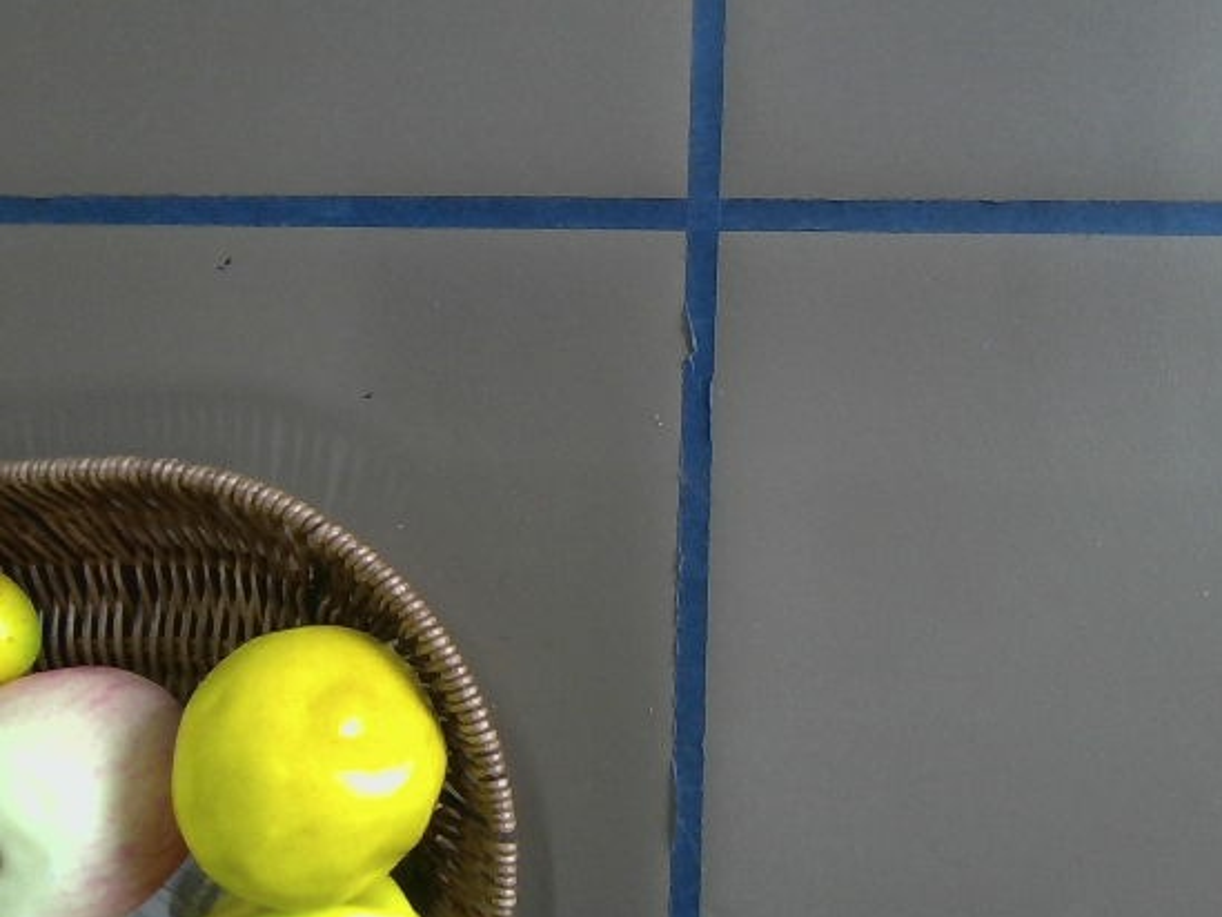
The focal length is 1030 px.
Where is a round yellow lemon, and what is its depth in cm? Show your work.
Pixel: (308, 755)
Opposite edges: (243, 644), (365, 887)
Size in pixels = √((365 - 243)² + (887 - 644)²) = 272 px
Real size ≈ 7.5 cm
Distance = focal length × real size / size in pixels = 1030 × 7.5 / 272 = 28.4 cm
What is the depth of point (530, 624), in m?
0.339
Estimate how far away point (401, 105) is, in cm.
33.3
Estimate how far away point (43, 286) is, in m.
0.350
